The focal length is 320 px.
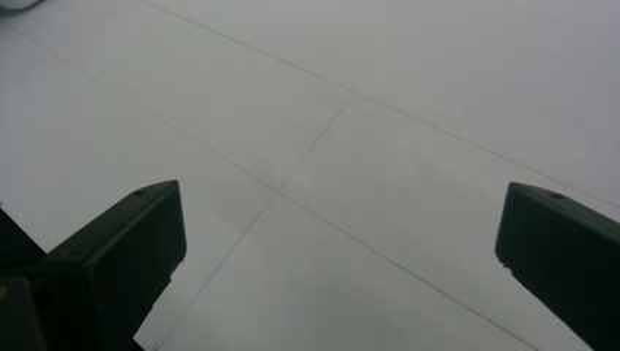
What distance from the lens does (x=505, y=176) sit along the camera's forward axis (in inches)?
7.46

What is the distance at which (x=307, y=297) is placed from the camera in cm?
16.9

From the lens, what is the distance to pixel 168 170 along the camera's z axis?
0.214 meters

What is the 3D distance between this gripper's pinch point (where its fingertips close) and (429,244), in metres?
0.091

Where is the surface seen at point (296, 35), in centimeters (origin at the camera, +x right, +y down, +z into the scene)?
(-1.1, -11.6, 26.4)

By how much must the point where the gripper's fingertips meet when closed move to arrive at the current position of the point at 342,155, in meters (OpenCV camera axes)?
(0.013, -0.019, 0.095)

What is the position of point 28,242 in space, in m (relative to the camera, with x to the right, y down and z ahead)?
(-0.177, 0.042, 0.199)

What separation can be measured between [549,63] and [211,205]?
0.836 ft

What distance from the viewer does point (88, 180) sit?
21.6 cm

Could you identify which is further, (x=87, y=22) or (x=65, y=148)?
(x=87, y=22)

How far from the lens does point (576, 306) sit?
0.069 meters

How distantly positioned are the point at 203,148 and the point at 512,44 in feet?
0.789

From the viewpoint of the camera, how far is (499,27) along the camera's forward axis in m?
0.248

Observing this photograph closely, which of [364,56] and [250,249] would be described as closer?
[250,249]

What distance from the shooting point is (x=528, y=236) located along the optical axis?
0.079 m

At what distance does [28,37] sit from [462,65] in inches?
15.07

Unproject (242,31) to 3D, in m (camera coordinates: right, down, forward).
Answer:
(-0.058, -0.124, 0.273)

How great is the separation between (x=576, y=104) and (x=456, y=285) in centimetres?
15.0

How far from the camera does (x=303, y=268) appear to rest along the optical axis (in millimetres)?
176

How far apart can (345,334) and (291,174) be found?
0.317 feet

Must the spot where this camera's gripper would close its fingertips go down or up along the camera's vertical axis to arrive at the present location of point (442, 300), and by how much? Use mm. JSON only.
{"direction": "down", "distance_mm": 58}

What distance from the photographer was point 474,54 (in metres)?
0.236

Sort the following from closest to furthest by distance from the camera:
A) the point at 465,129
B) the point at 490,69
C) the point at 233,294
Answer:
the point at 233,294
the point at 465,129
the point at 490,69

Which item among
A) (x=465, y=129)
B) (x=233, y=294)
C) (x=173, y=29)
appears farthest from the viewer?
(x=173, y=29)

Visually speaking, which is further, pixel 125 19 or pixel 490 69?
pixel 125 19

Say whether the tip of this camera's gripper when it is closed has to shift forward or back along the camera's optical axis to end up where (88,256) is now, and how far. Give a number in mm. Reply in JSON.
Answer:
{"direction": "back", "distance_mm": 55}

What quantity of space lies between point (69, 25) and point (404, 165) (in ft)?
1.089
